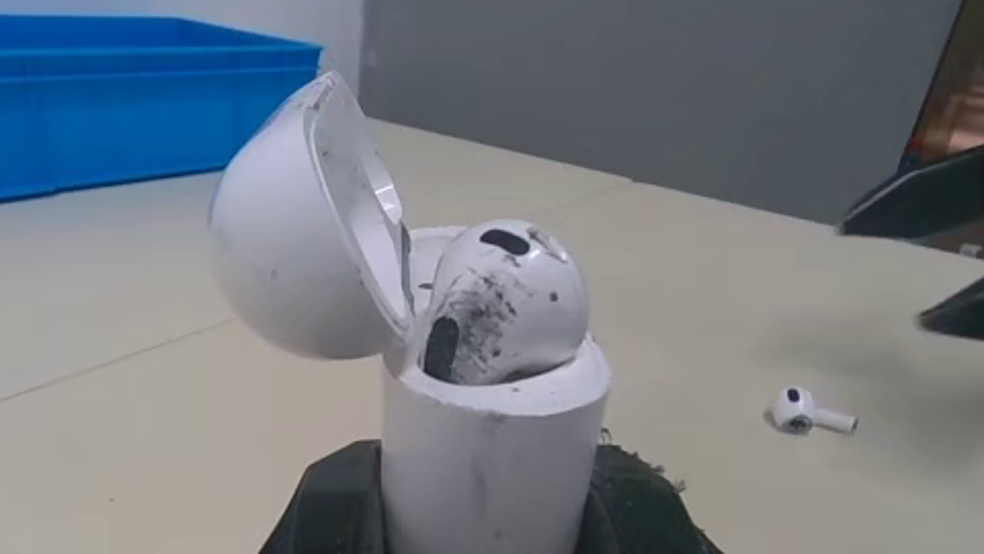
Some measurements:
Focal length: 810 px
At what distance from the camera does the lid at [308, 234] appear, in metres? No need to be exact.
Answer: 0.07 m.
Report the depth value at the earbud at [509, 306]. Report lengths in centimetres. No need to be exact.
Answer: 7 cm.
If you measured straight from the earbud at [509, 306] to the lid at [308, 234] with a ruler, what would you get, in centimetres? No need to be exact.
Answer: 2 cm.
